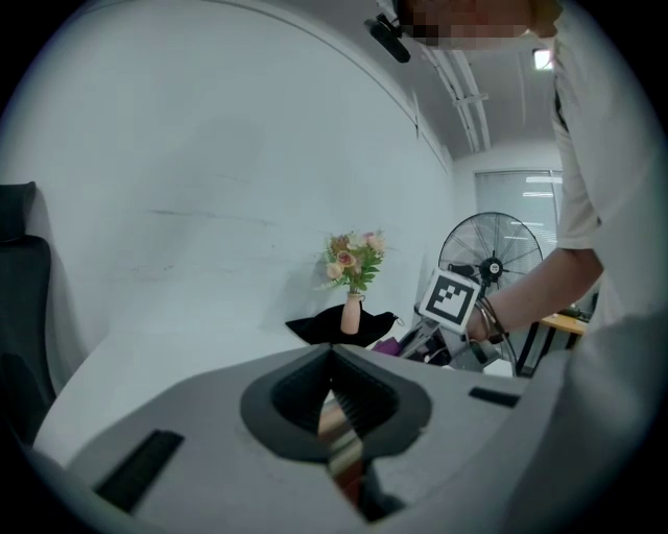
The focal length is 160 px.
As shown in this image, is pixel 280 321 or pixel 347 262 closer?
pixel 347 262

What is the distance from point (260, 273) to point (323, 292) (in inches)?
9.21

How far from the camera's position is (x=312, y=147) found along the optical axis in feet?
1.516

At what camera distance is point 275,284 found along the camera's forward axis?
452mm

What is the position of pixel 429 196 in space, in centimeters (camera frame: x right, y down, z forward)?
(78.8, -58.4, 111.6)

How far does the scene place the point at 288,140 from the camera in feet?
1.337

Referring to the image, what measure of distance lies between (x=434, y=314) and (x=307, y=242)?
1.354 feet

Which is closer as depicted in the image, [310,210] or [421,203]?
[310,210]

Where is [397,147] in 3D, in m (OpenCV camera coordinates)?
(0.381, -0.723, 0.775)

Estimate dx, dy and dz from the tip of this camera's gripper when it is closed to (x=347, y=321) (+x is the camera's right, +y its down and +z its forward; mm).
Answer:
(33, 116, 360)

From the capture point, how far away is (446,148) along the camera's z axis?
153.3 centimetres

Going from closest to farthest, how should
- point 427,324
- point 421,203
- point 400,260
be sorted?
point 427,324, point 400,260, point 421,203

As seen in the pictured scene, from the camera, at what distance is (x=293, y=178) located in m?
0.442

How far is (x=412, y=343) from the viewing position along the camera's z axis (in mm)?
209

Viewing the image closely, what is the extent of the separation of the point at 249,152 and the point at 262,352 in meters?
0.524

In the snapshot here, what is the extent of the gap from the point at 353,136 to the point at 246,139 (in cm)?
45.2

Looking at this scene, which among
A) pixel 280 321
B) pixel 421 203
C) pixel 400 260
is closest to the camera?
pixel 280 321

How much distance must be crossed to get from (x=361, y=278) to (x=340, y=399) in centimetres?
32.4

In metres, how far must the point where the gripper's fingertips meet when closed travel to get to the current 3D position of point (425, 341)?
0.150

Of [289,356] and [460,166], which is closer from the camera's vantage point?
[289,356]

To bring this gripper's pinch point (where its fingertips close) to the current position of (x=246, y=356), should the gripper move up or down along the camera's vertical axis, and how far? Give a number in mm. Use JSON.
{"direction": "down", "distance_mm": 148}

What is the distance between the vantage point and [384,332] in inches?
18.99

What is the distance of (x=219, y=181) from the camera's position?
0.320 metres

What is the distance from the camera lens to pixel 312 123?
0.443 metres

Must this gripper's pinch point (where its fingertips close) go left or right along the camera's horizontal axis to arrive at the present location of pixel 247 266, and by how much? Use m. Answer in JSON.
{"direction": "left", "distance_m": 0.242}

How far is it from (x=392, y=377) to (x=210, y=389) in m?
0.080

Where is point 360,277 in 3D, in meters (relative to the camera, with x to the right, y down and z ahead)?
(0.069, 0.028, 0.398)
